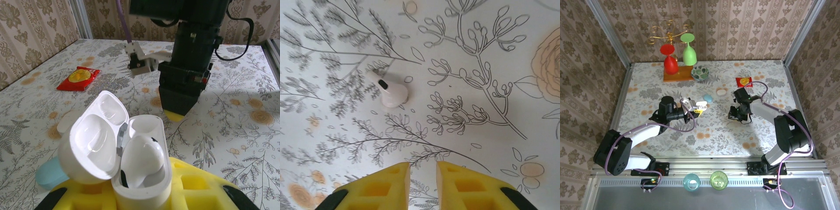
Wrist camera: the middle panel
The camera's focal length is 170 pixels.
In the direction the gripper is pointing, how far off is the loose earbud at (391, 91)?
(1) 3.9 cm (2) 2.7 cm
1
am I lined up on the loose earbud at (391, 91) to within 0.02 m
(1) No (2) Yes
1
